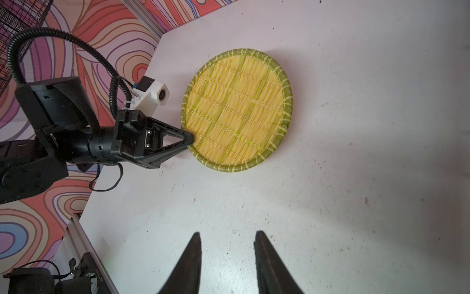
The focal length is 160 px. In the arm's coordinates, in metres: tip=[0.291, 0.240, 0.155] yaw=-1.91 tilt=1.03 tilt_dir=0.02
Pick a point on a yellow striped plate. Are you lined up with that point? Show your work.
Yellow striped plate: at (236, 109)
Spot straight below the gripper: (290, 239)
Gap right in the image ≈ -0.049 m
Gap up in the image ≈ 0.177 m
Image right, in the arm's axes = (cos(yaw), sin(yaw)) = (cos(-1.91), sin(-1.91)) = (-0.333, -0.943)
Image up, in the arm's axes = (-sin(yaw), cos(yaw)) = (0.943, -0.333)
Move = gap right * image right + gap up * image up = -0.049 * (-0.333, -0.943) + 0.177 * (0.943, -0.333) = (0.183, -0.013) m
Target = tip + move = (0.291, 0.240) + (0.183, -0.013) = (0.474, 0.227) m
Length of the move = sqrt(0.183^2 + (-0.013)^2) = 0.183 m
Lined up (within 0.02 m)? 0.183 >= 0.02, so no
